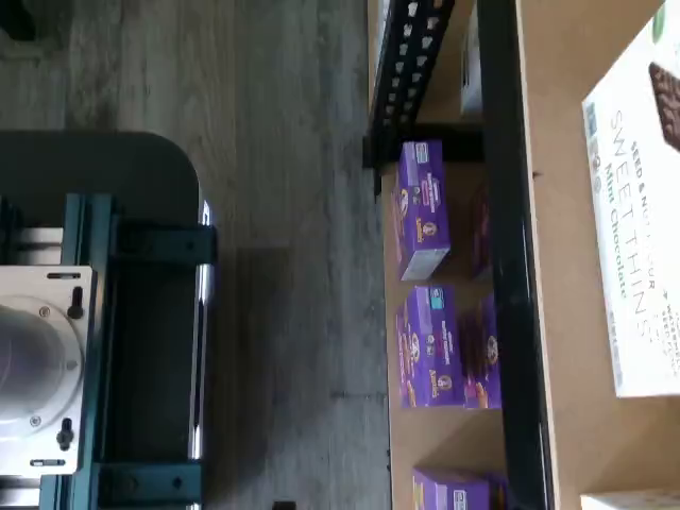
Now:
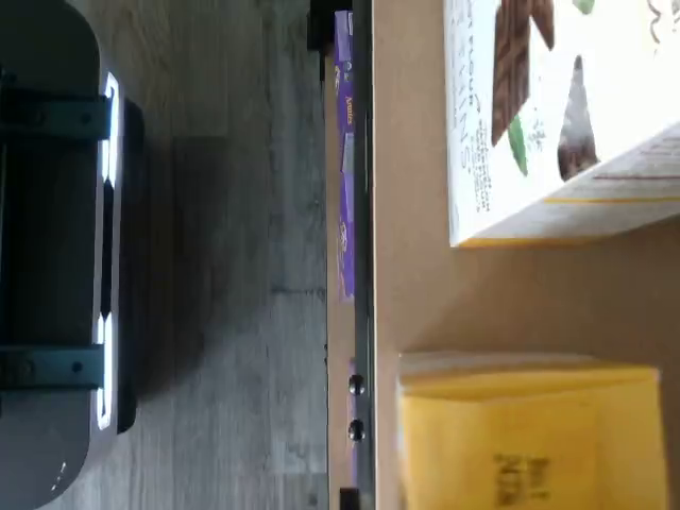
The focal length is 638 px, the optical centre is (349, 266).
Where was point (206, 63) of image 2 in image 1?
[269, 181]
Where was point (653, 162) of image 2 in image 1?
out of view
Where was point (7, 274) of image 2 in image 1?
[111, 391]
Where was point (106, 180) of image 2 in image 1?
[201, 299]
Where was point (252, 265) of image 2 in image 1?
[312, 370]
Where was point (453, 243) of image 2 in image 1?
[621, 394]
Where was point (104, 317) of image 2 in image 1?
[195, 430]
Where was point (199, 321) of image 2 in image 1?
[261, 427]
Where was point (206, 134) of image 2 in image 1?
[269, 246]
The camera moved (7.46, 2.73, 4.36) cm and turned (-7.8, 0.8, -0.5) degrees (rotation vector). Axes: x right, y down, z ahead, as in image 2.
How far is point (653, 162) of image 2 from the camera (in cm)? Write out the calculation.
Same point in image 1: out of view, so can't triangulate
Depth ≈ 12.0 cm
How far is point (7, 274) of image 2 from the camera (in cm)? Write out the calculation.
Same point in image 1: (111, 391)
Lens distortion: small
With the camera's turn undone = (111, 391) rotated by (7.8, -0.8, 0.5) degrees = (104, 301)
Parallax in x = 104 - 7 = 97 px
Pixels from centre = 104 - 349 = -245 px
Depth = (focal length * move right - pixels from centre * move ahead) / parallax = (638 * 7.46 - (-245) * 4.36) / 97 = (4759.48 - (-1068.2)) / 97 = 5827.68 / 97 = 60.1 cm
